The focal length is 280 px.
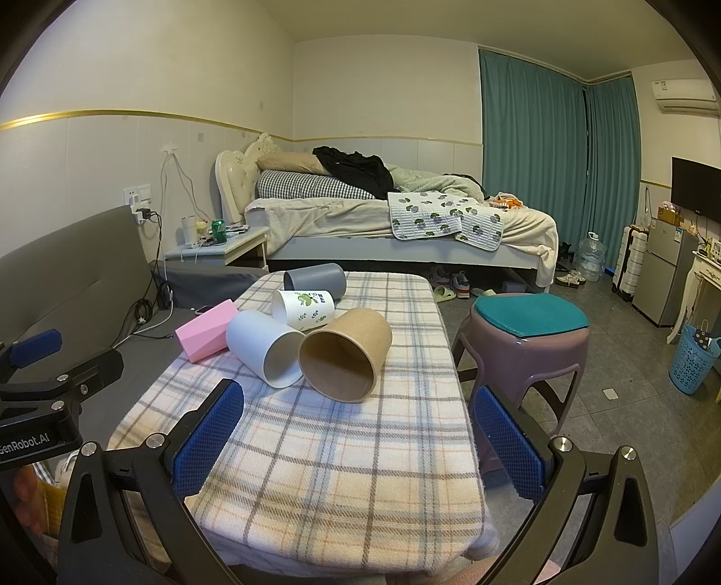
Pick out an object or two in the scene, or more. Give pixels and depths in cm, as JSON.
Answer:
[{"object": "pink faceted cup", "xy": [207, 331], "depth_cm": 33.7}, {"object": "teal cushion", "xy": [527, 333], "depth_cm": 48.1}, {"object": "grey cup", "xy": [316, 279], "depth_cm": 47.5}, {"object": "bed", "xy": [383, 225], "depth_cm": 151.8}, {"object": "brown paper cup", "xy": [345, 356], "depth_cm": 35.7}, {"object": "pale blue-white cup", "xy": [264, 349], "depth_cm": 27.9}]

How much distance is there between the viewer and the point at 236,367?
13.33 inches

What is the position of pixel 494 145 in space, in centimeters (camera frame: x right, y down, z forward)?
(148.0, -173.7, 245.1)

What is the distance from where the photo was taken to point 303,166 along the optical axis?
1716mm

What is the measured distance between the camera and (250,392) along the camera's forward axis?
296mm

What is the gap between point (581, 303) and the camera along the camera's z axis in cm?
163.3

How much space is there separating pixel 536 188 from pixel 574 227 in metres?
0.753

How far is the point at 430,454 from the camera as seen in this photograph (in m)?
0.223

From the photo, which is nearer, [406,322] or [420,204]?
[406,322]

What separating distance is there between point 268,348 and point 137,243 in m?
0.961

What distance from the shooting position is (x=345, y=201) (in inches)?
59.62

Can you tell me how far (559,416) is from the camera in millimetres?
588

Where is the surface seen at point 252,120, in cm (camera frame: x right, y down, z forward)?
(-85.2, -144.5, 173.3)

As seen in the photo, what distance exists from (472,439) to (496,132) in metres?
3.261

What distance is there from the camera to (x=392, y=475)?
205 mm

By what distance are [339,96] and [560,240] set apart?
3.072 meters

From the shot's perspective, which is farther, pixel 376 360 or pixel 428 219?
pixel 428 219

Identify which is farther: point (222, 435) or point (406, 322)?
point (406, 322)
